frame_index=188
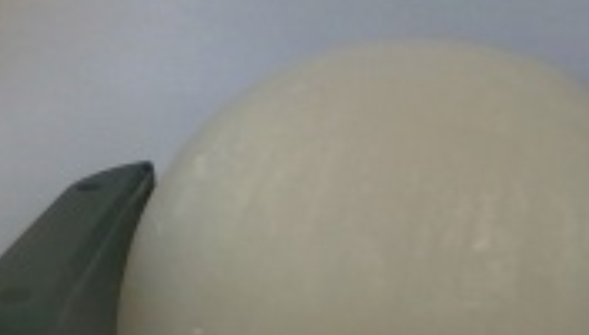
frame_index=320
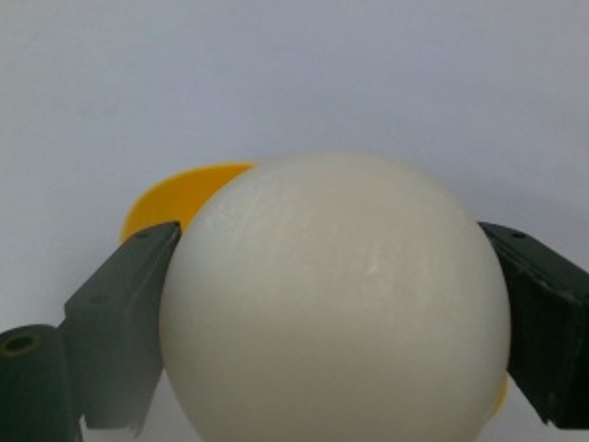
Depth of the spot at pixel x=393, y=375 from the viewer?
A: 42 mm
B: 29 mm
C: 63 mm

C

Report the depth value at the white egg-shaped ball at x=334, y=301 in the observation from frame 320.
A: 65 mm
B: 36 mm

A

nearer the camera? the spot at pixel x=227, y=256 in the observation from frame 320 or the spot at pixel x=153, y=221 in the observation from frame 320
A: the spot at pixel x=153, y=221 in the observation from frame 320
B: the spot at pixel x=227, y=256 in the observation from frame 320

B

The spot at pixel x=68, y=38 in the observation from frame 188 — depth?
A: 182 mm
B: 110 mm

A

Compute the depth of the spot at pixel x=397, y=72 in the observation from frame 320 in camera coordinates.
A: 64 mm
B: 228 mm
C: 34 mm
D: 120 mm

B

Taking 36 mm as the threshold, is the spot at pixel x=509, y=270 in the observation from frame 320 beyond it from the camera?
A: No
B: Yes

B

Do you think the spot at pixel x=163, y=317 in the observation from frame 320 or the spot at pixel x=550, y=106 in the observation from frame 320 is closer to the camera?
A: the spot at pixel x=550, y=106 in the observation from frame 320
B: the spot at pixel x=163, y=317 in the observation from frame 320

B

